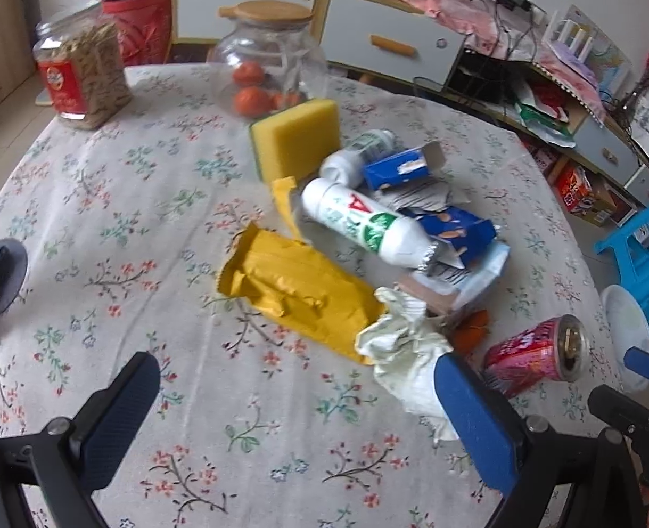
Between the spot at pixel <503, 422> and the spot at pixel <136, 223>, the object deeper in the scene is the spot at pixel <136, 223>.
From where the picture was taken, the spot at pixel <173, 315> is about 20.6 centimeters away.
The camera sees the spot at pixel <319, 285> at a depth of 22.5 centimeters.
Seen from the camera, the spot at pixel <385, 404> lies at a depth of 21.0 centimeters.
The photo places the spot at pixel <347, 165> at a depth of 27.6 centimeters.
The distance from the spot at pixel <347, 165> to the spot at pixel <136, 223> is 18.6 centimeters.
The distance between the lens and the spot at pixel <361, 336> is 20.5 centimeters.
